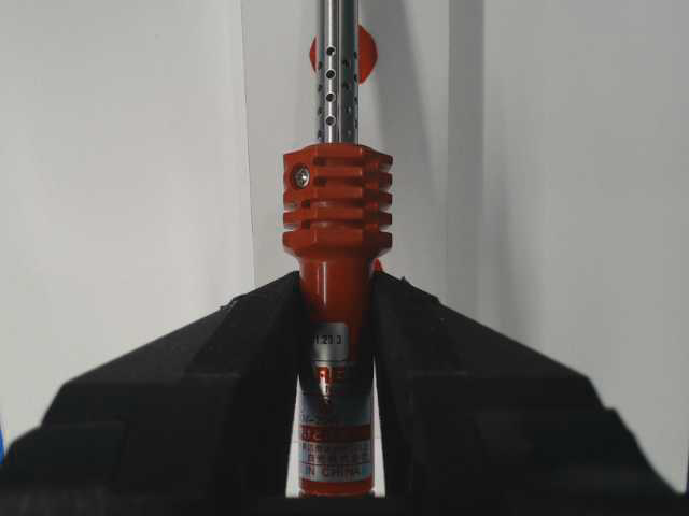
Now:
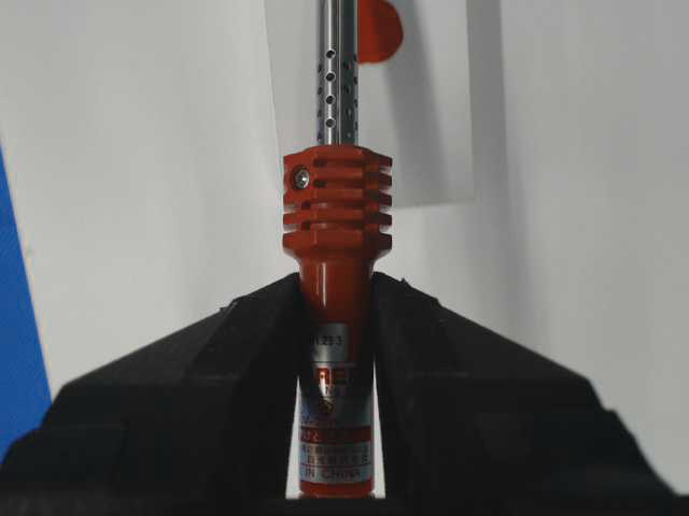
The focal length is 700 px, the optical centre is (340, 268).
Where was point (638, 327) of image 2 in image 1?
out of view
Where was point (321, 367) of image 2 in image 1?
moved
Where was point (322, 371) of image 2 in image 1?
moved
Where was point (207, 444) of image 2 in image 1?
on the gripper
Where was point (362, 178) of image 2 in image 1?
moved
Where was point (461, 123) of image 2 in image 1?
hidden
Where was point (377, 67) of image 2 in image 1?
hidden
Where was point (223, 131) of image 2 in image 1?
hidden
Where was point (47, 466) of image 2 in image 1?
on the gripper
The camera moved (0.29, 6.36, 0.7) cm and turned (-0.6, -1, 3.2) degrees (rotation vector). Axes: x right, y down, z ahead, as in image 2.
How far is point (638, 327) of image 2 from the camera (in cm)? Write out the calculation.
Match in image 1: out of view, so can't triangulate
Estimated depth ≈ 23.9 cm
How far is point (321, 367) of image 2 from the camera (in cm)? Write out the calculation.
Match in image 1: it moved, so can't triangulate
Estimated depth ≈ 14.7 cm
